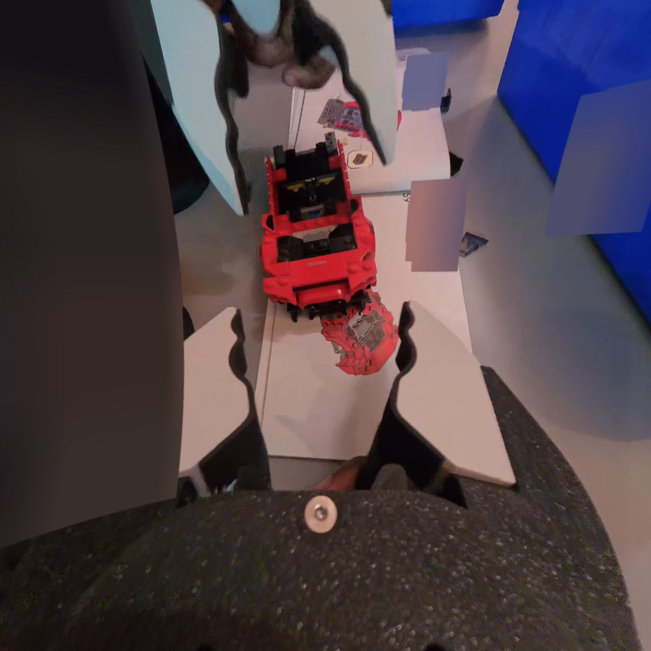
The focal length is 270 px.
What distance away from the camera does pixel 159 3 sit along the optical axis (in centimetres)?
11.5

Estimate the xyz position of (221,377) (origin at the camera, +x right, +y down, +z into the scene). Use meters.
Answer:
(-0.032, 0.016, 0.084)

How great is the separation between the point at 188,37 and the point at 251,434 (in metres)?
0.167

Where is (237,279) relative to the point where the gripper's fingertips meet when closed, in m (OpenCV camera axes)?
(-0.064, -0.024, 0.057)

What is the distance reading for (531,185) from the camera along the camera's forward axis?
0.650ft

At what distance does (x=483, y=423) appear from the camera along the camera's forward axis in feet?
0.229

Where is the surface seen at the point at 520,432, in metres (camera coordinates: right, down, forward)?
(0.048, 0.027, 0.068)

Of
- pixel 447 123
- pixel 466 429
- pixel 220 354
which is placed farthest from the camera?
pixel 447 123

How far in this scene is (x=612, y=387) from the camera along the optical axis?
14.5cm

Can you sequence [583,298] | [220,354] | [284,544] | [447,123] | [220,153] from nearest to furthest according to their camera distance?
[284,544] → [220,354] → [220,153] → [583,298] → [447,123]

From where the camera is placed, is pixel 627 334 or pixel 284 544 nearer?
pixel 284 544

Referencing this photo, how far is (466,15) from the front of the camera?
0.854ft

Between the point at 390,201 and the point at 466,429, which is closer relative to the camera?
the point at 466,429

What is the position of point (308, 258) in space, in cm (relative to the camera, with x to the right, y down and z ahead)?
(-1.1, -4.1, 16.8)

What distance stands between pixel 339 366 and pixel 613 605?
0.131 metres

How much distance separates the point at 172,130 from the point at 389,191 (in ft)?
0.668

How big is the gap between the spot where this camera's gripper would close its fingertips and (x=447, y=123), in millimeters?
212

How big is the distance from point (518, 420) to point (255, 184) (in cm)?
24.4

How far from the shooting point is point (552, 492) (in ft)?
0.184

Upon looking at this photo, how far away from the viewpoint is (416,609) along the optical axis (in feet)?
0.129

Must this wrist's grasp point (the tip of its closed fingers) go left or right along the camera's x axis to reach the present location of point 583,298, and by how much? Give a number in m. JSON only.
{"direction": "right", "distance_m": 0.156}

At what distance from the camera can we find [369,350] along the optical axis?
0.168m

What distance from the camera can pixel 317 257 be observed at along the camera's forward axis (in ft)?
0.516

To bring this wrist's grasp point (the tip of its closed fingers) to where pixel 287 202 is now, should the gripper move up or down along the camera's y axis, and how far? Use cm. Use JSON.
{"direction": "up", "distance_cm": 7.8}

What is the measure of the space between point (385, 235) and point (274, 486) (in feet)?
0.577

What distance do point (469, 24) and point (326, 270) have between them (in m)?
0.336

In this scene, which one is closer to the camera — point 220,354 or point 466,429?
point 466,429
